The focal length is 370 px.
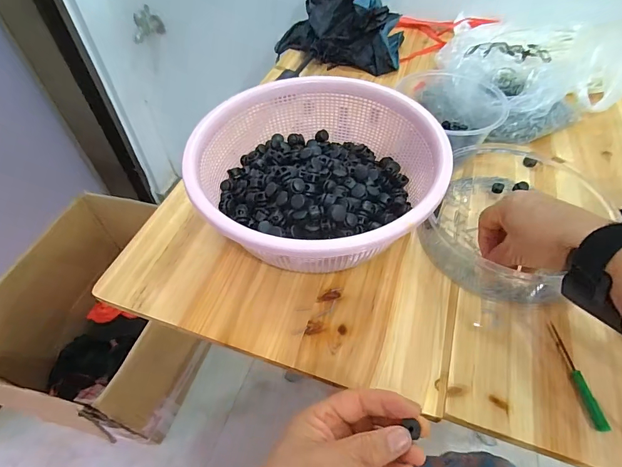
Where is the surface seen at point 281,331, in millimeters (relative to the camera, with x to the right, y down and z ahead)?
(-30, 100, 378)

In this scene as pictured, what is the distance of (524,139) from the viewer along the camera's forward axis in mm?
533

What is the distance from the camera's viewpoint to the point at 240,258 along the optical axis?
1.413 feet

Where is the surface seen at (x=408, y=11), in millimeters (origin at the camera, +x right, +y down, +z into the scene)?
(264, -602, 1007)

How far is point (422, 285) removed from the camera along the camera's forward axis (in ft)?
1.331

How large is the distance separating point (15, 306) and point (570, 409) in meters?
1.149

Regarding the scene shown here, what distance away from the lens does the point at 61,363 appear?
1103 mm

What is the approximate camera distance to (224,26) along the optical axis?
4.059ft

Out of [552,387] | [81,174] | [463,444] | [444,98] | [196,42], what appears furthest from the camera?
[81,174]

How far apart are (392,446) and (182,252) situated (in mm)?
310

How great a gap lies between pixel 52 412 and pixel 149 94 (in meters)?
1.020

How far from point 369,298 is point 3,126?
47.14 inches

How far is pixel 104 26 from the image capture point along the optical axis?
3.435 feet

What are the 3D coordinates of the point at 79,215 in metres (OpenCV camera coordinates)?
(-0.640, -0.049, 1.026)

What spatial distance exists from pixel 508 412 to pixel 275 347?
21.6 cm

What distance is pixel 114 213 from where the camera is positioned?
1.111 m

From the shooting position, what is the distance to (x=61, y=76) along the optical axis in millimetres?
1052

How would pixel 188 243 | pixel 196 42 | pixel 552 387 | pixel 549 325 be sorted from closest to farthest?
1. pixel 552 387
2. pixel 549 325
3. pixel 188 243
4. pixel 196 42

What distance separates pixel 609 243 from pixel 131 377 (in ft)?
2.712

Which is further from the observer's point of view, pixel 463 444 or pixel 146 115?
pixel 146 115

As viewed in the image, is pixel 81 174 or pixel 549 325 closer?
pixel 549 325

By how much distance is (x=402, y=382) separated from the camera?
1.121ft

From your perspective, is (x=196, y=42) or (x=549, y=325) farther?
(x=196, y=42)
